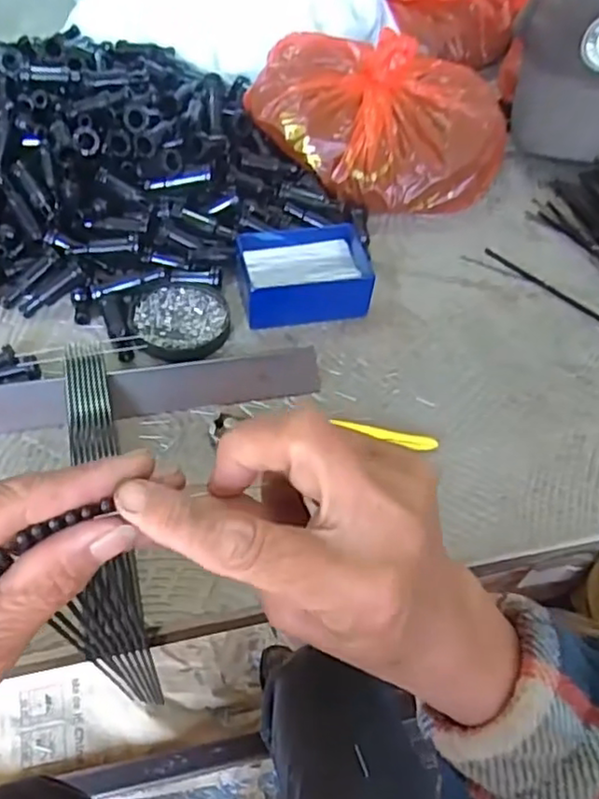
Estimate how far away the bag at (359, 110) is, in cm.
66.6
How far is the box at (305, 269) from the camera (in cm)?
57.4
